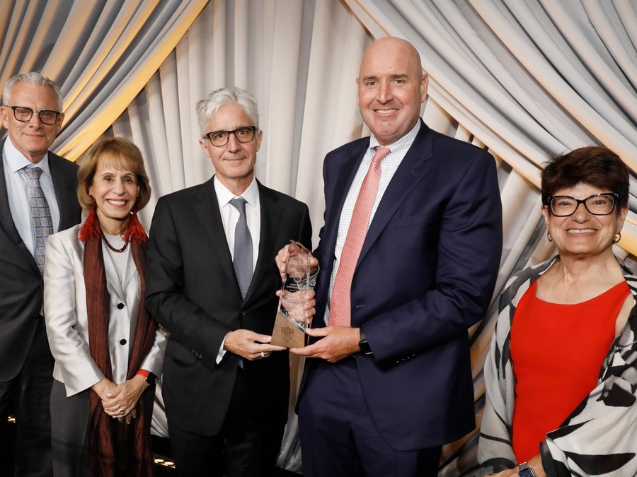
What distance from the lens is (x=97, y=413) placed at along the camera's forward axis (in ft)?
7.57

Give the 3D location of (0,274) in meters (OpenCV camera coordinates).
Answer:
(-1.28, 0.15, 2.51)

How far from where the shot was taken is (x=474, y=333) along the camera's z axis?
2.85 metres

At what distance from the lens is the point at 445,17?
9.01ft

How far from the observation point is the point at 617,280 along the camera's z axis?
1799mm

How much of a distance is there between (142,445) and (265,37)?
6.58 ft

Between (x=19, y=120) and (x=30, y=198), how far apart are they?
32 centimetres

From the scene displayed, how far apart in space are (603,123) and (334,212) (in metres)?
1.14

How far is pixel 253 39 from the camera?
3.29 meters

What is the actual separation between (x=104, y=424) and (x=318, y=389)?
2.80 ft

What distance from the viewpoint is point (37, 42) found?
3.71 metres

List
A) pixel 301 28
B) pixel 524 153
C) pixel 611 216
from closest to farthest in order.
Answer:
pixel 611 216 < pixel 524 153 < pixel 301 28

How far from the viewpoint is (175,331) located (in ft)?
7.06

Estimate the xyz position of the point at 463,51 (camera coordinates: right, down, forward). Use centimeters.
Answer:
(60, -78, 272)

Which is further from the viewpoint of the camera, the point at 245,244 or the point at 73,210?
the point at 73,210

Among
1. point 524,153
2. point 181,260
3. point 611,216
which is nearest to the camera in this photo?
point 611,216

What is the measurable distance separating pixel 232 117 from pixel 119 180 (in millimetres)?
507

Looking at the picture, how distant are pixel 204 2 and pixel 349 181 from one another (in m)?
1.63

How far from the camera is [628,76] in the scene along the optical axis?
2.50m

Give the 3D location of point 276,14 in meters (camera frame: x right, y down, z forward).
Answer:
(-0.21, -1.09, 3.13)

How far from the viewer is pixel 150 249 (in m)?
2.28
